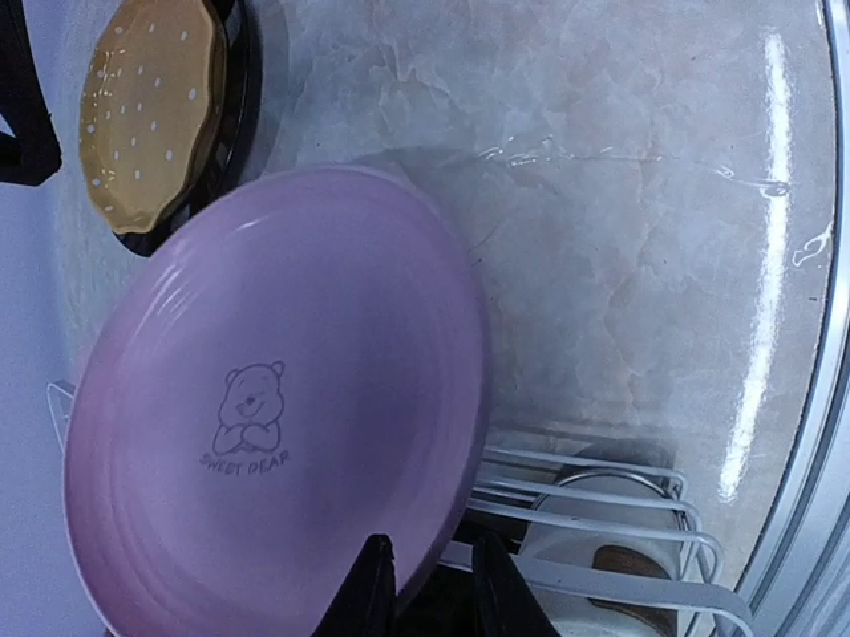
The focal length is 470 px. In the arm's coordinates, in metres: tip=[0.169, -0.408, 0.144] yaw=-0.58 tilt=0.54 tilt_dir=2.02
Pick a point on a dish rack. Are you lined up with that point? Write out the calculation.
Dish rack: pixel (692, 593)
Where the gripper would land: (562, 375)
Gap right in the image ≈ 0.061 m
Gap up in the image ≈ -0.022 m
Image right, in the arm's axes = (cos(yaw), sin(yaw)) = (cos(-0.58), sin(-0.58)) = (0.836, -0.548)
Image up, in the arm's axes = (-sin(yaw), cos(yaw)) = (0.548, 0.836)
Move = gap right × image right + gap up × image up = 0.061 × (0.836, -0.548) + (-0.022) × (0.548, 0.836) = (0.039, -0.052) m
New position = tip + move = (0.169, -0.408) + (0.039, -0.052) = (0.208, -0.460) m
Distance to move = √(0.039² + (-0.052)²) = 0.065 m
Lined up (within 0.02 m)? 0.065 ≥ 0.02, so no
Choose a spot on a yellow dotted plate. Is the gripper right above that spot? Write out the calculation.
Yellow dotted plate: pixel (154, 82)
Where the gripper would land: (562, 375)
Gap right in the image ≈ -0.266 m
Gap up in the image ≈ 0.188 m
Image right, in the arm's axes = (cos(yaw), sin(yaw)) = (cos(-0.58), sin(-0.58)) = (0.836, -0.548)
Image up, in the arm's axes = (-sin(yaw), cos(yaw)) = (0.548, 0.836)
Move = gap right × image right + gap up × image up = -0.266 × (0.836, -0.548) + 0.188 × (0.548, 0.836) = (-0.119, 0.303) m
New position = tip + move = (0.169, -0.408) + (-0.119, 0.303) = (0.050, -0.105) m
Distance to move = √((-0.119)² + 0.303²) = 0.326 m
Lined up (within 0.02 m)? 0.326 ≥ 0.02, so no
